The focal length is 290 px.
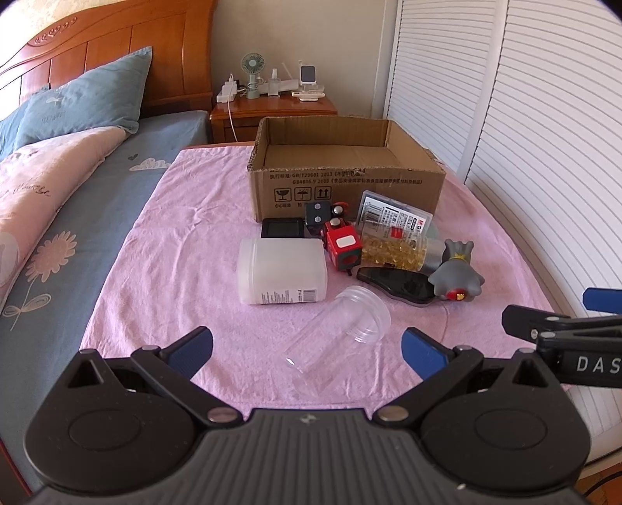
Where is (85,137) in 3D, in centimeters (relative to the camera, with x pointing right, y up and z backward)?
(-68.2, 38.1, -63.6)

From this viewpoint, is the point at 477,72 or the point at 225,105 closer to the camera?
the point at 477,72

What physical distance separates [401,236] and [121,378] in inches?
11.11

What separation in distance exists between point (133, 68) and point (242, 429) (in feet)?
4.261

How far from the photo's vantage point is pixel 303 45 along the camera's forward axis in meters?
1.086

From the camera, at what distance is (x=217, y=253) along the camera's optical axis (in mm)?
334

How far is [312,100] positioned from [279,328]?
3.575ft

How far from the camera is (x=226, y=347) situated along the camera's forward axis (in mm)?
247

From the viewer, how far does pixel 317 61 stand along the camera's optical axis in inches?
45.35

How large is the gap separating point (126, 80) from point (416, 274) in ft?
3.914

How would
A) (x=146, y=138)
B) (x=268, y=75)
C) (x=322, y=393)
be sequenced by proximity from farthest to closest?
(x=268, y=75)
(x=146, y=138)
(x=322, y=393)

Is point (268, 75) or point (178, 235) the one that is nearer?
point (178, 235)

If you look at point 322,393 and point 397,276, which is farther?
point 397,276

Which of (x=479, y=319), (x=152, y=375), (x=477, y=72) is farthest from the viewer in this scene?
(x=477, y=72)

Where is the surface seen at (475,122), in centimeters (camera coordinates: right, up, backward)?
(46.4, 38.2, -63.5)

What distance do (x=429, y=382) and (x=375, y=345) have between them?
0.624 ft

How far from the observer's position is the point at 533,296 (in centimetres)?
28.6

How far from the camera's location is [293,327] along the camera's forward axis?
0.267 meters

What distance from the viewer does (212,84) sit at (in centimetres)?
110.9

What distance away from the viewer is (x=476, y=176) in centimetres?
68.4

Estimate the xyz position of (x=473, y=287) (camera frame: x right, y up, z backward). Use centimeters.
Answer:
(16.6, -2.7, -25.5)

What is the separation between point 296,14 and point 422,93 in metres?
0.688

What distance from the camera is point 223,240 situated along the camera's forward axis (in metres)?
0.352
